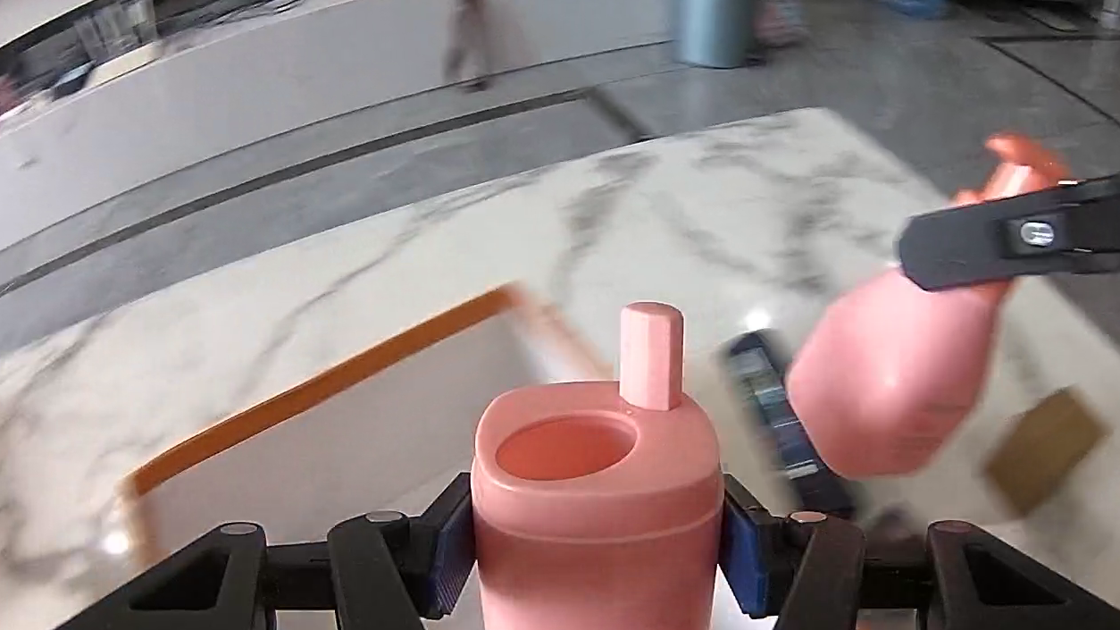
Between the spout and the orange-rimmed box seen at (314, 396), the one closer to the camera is the spout.
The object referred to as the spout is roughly 21 millimetres long.
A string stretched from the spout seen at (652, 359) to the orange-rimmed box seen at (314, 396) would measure 210 millimetres.
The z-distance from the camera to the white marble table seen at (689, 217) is 546 millimetres.
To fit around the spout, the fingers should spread 12 millimetres.
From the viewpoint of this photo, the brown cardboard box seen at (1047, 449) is 306 millimetres away.
